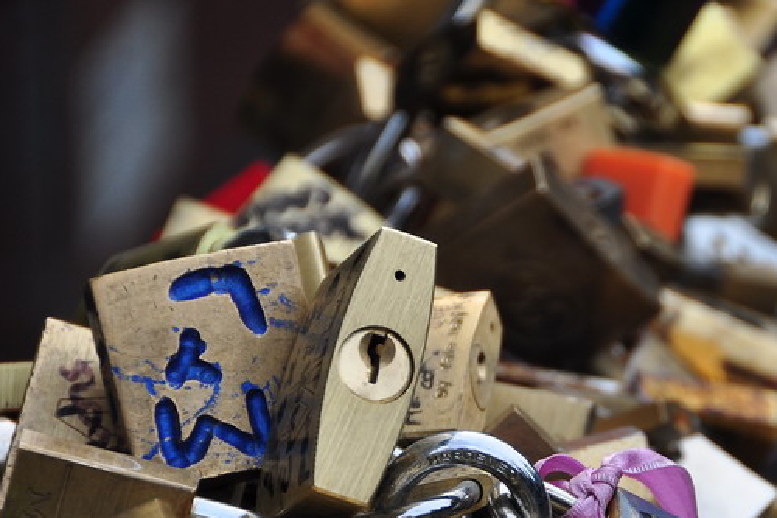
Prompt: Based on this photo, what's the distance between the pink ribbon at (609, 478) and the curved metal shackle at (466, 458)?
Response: They're about 34 mm apart.

